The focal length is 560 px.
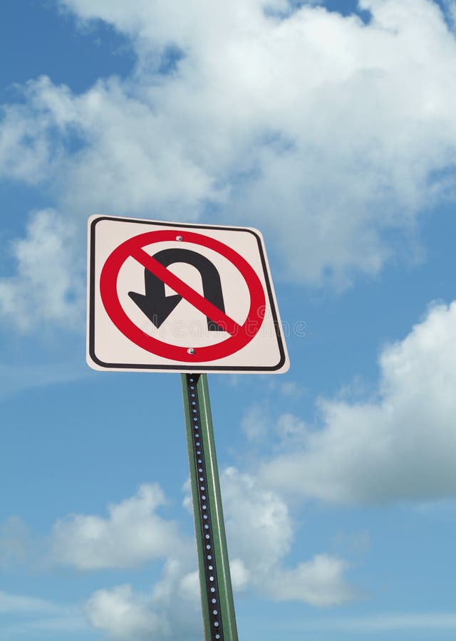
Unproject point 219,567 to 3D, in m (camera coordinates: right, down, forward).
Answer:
(-0.03, 0.89, 2.01)

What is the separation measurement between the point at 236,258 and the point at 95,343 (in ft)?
2.90

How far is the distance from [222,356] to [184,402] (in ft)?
0.89

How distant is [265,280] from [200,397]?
0.78 m

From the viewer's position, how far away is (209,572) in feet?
6.56

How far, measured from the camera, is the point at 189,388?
2355 millimetres

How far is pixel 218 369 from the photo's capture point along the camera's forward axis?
2396 mm

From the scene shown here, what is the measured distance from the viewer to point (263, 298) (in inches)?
108

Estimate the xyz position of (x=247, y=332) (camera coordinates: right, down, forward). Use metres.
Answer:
(0.09, 0.05, 2.57)

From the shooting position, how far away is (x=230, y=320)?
257 cm

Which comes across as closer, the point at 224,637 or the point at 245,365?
the point at 224,637

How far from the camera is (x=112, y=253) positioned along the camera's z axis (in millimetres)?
2672

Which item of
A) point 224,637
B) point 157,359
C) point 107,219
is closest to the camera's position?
point 224,637

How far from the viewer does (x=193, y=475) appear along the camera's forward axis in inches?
84.7

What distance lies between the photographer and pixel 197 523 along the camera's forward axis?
2.09 m

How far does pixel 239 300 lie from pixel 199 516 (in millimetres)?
1014

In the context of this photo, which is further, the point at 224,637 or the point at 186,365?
the point at 186,365

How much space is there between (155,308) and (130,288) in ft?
0.52

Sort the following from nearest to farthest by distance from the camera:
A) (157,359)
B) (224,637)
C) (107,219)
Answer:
(224,637)
(157,359)
(107,219)

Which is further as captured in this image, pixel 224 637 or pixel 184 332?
pixel 184 332

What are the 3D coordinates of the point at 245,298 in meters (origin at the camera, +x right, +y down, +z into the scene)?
(0.08, -0.10, 2.69)

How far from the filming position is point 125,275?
2.59 meters

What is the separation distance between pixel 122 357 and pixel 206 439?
487 mm
